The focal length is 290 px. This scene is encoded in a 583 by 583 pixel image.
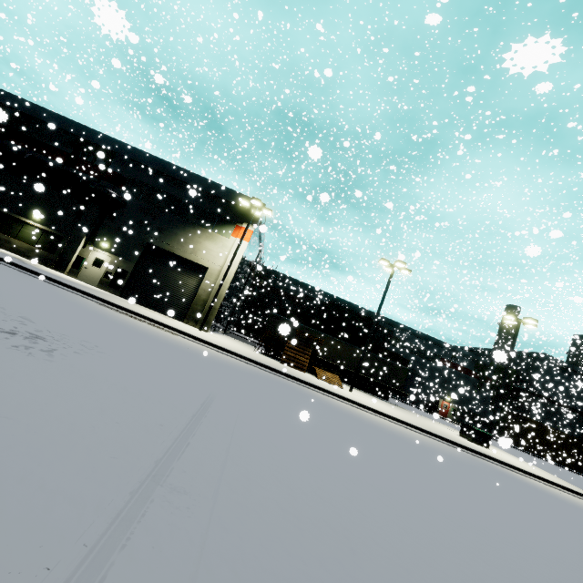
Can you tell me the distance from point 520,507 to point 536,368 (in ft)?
174

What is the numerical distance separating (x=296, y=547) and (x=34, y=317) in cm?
805

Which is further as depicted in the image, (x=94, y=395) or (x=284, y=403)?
(x=284, y=403)

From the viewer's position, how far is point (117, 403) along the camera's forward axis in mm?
4379

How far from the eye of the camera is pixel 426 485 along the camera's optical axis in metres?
6.77

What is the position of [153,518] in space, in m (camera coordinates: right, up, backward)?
(-1.18, -1.94, -2.48)

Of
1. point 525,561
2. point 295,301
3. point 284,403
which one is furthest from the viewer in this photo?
point 295,301

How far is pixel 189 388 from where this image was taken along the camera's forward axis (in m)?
6.69

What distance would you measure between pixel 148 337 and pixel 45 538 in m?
9.80

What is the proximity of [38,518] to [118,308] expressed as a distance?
49.1 feet

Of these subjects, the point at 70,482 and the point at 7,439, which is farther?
the point at 7,439

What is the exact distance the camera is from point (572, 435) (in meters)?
47.2

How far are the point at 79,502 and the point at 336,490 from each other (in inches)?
138

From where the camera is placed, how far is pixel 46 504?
219 centimetres

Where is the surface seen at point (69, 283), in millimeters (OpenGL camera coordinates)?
(-11640, 406, -15297)

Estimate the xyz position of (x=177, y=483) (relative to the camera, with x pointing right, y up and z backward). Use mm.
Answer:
(-1214, -2036, -3096)

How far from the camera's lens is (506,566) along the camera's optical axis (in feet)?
14.3

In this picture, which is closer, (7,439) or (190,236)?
(7,439)

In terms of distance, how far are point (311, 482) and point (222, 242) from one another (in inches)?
797

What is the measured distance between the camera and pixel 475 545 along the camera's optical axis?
4598 mm

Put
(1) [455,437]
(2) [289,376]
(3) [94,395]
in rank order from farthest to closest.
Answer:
(1) [455,437] → (2) [289,376] → (3) [94,395]

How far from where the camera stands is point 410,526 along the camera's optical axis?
434 centimetres

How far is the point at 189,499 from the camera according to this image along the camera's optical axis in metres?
2.92
